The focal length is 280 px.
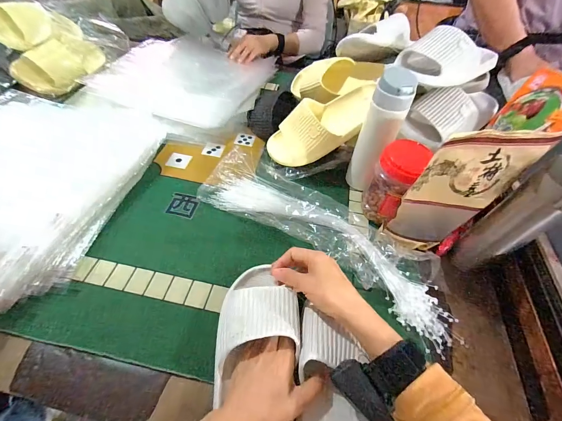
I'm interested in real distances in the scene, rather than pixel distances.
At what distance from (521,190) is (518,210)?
0.092ft

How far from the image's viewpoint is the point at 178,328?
38.6cm

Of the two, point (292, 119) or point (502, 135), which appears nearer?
point (502, 135)

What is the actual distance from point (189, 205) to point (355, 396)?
402 mm

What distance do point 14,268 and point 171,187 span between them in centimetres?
25.4

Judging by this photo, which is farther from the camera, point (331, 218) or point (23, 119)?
point (23, 119)

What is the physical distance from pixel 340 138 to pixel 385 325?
35.4 cm

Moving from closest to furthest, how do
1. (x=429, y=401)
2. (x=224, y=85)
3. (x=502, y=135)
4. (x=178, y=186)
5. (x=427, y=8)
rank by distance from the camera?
(x=429, y=401), (x=502, y=135), (x=178, y=186), (x=224, y=85), (x=427, y=8)

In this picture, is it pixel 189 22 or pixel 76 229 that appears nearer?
pixel 76 229

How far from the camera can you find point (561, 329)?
34.9 centimetres

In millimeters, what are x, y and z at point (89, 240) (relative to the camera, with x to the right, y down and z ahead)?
(-304, 47, 448)

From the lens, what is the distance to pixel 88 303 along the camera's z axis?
15.57 inches

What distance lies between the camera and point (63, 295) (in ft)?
1.29

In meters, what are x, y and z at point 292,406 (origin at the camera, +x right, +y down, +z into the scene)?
(0.012, 0.208, 0.299)

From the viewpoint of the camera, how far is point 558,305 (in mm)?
359

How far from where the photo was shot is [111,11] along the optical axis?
1.02 m

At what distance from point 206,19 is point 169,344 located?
1.04m

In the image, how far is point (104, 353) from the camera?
35.9 centimetres

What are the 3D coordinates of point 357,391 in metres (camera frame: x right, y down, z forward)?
(0.080, 0.188, 0.293)

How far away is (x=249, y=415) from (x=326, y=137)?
446mm

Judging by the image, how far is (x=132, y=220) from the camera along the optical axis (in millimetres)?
489

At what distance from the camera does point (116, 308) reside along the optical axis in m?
0.40

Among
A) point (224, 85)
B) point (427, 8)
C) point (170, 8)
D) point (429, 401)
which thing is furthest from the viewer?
point (427, 8)
